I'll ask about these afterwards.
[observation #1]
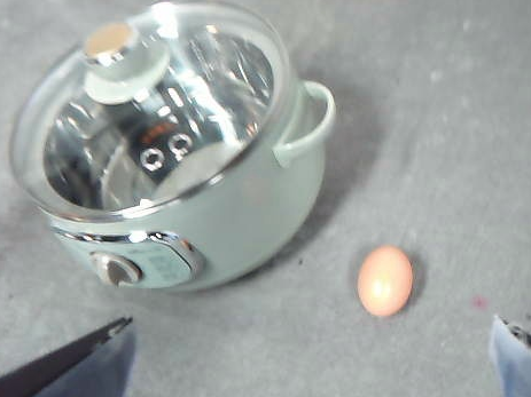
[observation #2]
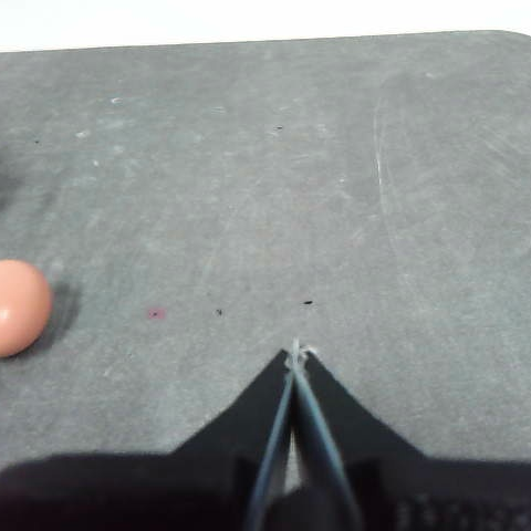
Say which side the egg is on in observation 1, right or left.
right
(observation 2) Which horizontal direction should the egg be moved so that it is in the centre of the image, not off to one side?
right
